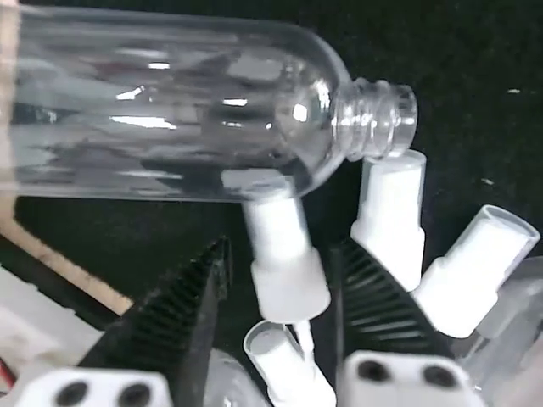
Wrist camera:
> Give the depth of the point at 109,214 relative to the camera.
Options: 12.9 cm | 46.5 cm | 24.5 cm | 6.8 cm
12.9 cm
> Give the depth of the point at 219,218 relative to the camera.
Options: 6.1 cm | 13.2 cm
13.2 cm
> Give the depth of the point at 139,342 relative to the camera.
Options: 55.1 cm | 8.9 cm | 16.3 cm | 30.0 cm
8.9 cm
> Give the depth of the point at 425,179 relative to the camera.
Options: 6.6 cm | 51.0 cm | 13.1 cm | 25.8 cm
13.1 cm
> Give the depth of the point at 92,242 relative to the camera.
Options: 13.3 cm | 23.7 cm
13.3 cm
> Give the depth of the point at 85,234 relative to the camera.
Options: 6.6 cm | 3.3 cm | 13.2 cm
13.2 cm
